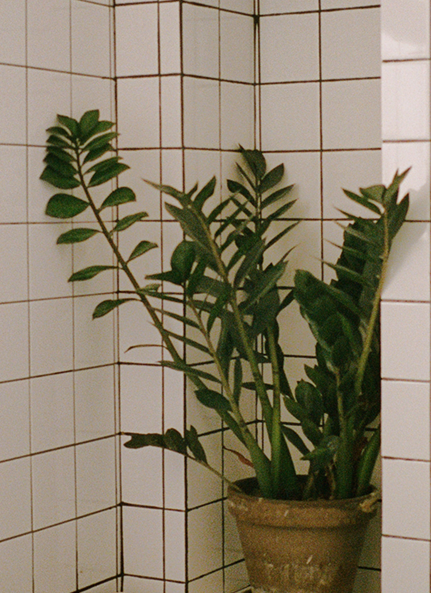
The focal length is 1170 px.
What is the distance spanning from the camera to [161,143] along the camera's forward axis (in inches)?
88.2

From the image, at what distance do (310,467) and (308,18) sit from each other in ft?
3.05

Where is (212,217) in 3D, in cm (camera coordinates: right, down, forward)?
(-1, -14, 206)

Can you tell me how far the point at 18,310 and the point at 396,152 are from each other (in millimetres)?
714

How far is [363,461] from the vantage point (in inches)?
84.2

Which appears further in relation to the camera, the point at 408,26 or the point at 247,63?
the point at 247,63

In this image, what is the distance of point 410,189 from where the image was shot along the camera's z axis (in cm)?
201

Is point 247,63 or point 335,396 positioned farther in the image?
point 247,63

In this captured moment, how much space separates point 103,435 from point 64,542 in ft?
0.73

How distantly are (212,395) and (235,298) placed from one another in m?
0.18

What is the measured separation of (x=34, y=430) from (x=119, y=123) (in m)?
0.62

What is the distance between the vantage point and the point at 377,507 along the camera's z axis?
219 centimetres

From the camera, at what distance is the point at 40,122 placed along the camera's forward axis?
211 cm

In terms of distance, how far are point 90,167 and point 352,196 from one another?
0.55 meters

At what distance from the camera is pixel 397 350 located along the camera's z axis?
2.03 metres

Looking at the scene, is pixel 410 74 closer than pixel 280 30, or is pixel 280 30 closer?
pixel 410 74

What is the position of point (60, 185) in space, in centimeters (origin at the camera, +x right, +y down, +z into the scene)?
(-28, -20, 209)

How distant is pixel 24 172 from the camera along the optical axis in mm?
2079

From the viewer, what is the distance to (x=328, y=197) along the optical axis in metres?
2.41

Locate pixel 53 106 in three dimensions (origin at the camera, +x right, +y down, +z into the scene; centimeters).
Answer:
(-29, -35, 214)

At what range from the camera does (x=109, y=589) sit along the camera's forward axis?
232cm
